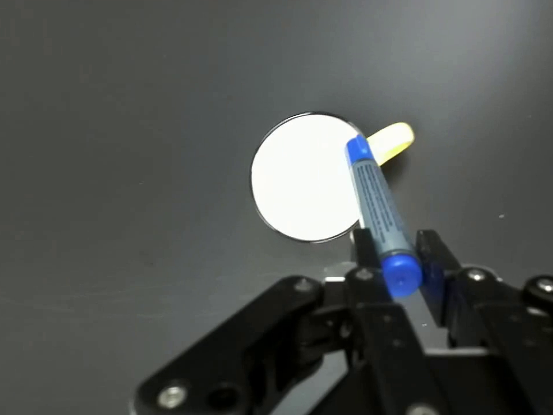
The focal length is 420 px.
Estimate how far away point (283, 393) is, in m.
0.114
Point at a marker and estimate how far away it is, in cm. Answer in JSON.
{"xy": [379, 202], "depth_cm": 19.2}
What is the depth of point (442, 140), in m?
0.369
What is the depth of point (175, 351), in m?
0.422
